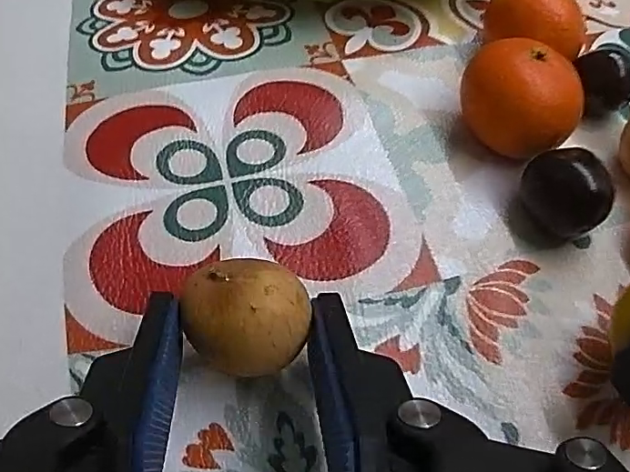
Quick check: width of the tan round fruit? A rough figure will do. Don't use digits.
twenty-seven millimetres
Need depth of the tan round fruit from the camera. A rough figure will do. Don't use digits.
one hundred eight millimetres
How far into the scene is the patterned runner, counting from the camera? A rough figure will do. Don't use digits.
one hundred sixty-two millimetres
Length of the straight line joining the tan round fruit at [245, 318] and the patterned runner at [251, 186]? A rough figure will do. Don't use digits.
fifty-nine millimetres
